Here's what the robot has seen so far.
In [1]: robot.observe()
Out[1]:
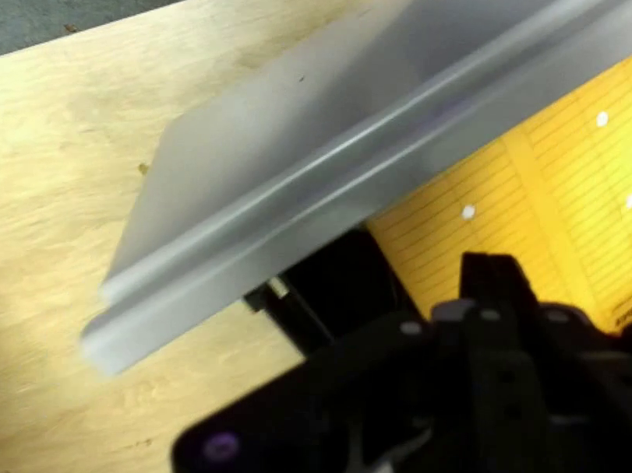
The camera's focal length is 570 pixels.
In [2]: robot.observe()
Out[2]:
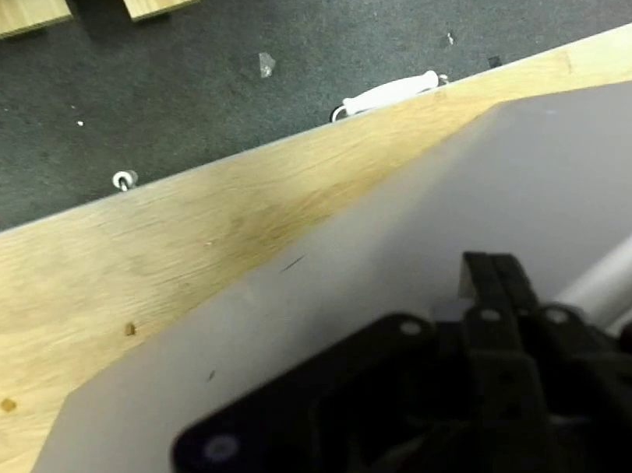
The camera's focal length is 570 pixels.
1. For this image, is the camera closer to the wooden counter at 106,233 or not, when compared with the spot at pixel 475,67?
yes
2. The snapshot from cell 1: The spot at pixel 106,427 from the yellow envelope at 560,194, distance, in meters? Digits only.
0.484
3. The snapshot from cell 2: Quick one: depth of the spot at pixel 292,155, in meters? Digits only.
0.461
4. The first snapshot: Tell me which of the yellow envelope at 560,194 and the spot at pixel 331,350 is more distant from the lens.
yellow envelope at 560,194
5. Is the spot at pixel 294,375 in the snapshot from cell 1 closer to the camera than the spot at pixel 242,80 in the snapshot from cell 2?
yes
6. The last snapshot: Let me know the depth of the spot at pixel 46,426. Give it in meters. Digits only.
0.440
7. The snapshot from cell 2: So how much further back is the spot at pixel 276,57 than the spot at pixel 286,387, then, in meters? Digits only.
1.241
